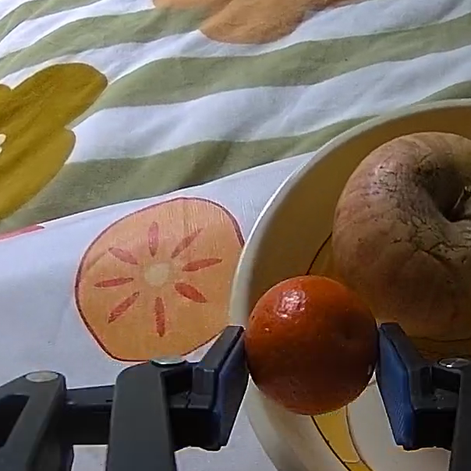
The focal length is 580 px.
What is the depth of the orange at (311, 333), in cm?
14.5
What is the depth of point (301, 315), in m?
0.136
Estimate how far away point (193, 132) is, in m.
0.549
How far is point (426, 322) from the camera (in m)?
0.177
